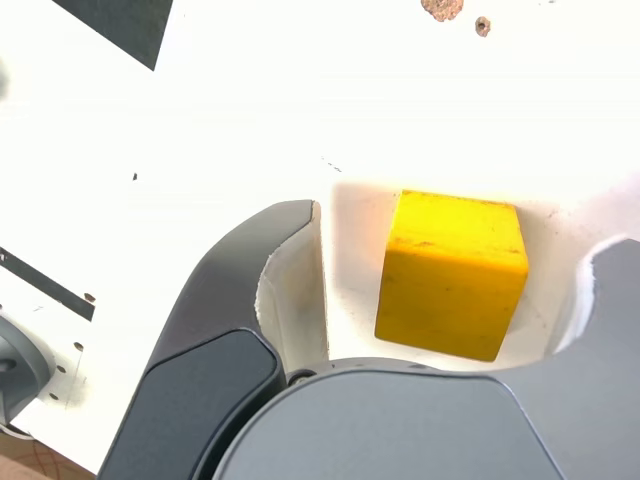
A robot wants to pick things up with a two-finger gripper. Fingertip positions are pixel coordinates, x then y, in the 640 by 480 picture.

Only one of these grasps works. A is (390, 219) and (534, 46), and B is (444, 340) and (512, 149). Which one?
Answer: B

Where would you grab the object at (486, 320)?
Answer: [[365, 243], [535, 271]]

